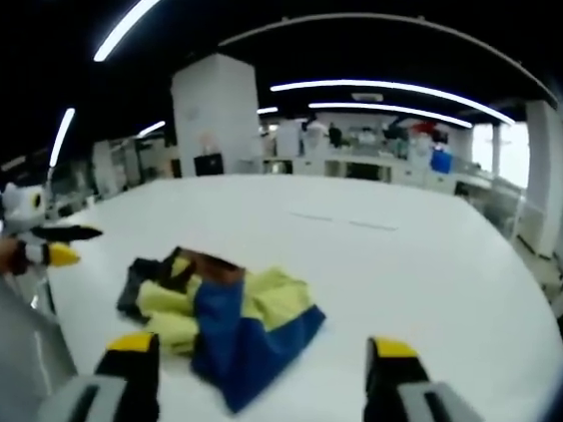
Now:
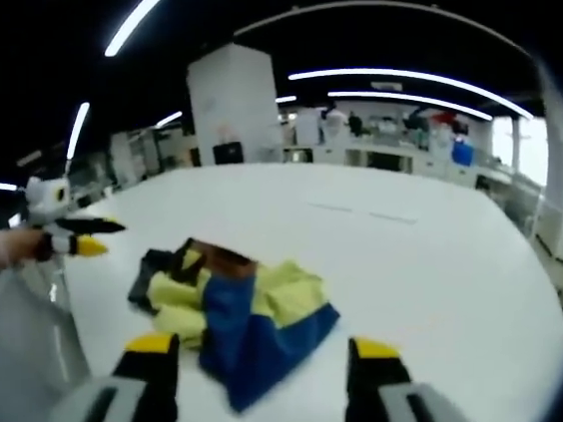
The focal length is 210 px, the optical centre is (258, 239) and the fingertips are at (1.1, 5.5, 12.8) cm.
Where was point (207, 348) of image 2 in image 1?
[199, 352]
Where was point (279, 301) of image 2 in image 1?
[266, 305]
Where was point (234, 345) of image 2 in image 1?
[226, 348]
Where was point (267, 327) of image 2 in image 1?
[256, 330]
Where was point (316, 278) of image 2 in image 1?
[302, 283]
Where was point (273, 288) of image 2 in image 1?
[260, 293]
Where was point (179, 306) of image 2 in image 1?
[170, 313]
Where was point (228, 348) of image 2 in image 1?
[220, 351]
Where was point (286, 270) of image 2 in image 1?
[272, 276]
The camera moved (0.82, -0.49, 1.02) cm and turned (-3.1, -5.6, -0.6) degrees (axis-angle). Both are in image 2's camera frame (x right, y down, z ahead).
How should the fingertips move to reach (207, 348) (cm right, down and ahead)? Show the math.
Same point in image 1: (199, 352)
Lens distortion: too large to triangulate
Estimated depth ≈ 18.0 cm
Right of the camera ≈ -5.0 cm
Down from the camera ≈ 10.6 cm
Offset = (right, down, depth) - fingertips = (-5.0, 10.6, 18.0) - (1.1, 5.5, 12.8) = (-6.1, 5.1, 5.2) cm
Between the fingers? no
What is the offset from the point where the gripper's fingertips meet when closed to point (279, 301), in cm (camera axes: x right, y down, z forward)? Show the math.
Same point in image 1: (266, 305)
Lens distortion: small
Without the rotation = (266, 305) rotated by (3.1, 5.6, 0.6) degrees = (286, 293)
Disparity in y = 293 - 301 = -8 px, too small to triangulate
Estimated depth ≈ 22.0 cm
Right of the camera ≈ 2.2 cm
Down from the camera ≈ 6.7 cm
Offset = (right, down, depth) - fingertips = (2.2, 6.7, 22.0) - (1.1, 5.5, 12.8) = (1.1, 1.2, 9.2) cm
Between the fingers? no
